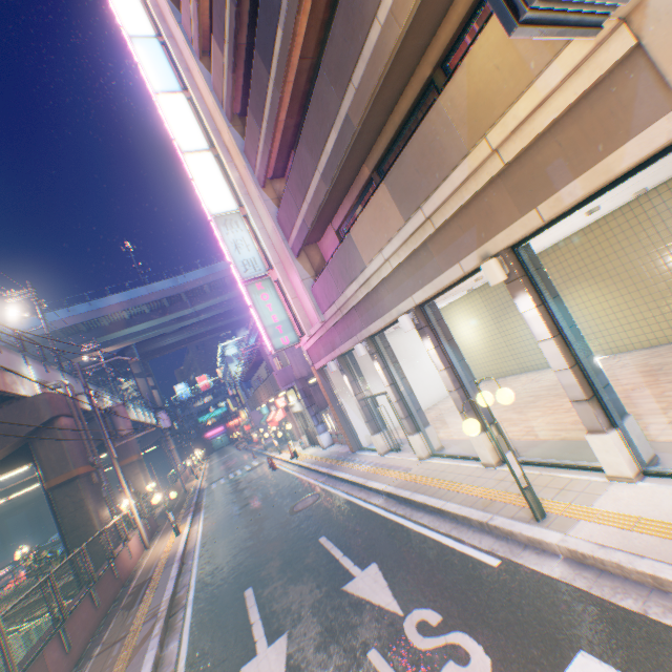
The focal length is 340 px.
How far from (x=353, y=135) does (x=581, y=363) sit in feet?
21.5

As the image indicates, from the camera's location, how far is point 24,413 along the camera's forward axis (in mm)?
16406

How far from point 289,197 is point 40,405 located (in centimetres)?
1631

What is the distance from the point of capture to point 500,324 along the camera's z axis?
15281 millimetres

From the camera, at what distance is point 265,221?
1465cm

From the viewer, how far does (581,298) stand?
12.0 metres

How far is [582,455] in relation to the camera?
6.70 m

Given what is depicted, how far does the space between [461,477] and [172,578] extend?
32.2 feet

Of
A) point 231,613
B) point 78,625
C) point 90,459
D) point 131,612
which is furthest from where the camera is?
point 90,459

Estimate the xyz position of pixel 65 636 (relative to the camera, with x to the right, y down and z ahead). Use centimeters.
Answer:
(-645, 718, 802)

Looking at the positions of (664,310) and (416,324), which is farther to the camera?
(664,310)

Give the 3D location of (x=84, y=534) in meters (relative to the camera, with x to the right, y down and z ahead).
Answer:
(-12.29, 9.72, 16.42)

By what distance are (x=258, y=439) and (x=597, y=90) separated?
43.4 metres

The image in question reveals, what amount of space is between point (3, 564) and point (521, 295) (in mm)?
64799

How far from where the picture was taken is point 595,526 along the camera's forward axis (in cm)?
480

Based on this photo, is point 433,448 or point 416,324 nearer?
point 416,324

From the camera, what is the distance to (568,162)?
4.49 metres

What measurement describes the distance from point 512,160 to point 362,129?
446cm

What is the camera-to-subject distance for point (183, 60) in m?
16.0

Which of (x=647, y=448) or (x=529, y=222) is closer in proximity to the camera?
(x=529, y=222)

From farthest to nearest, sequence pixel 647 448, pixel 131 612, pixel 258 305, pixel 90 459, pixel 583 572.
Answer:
pixel 90 459 > pixel 258 305 > pixel 131 612 > pixel 647 448 > pixel 583 572

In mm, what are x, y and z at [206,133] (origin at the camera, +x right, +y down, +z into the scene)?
(-6495, -10123, 16828)

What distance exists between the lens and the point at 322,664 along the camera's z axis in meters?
5.00
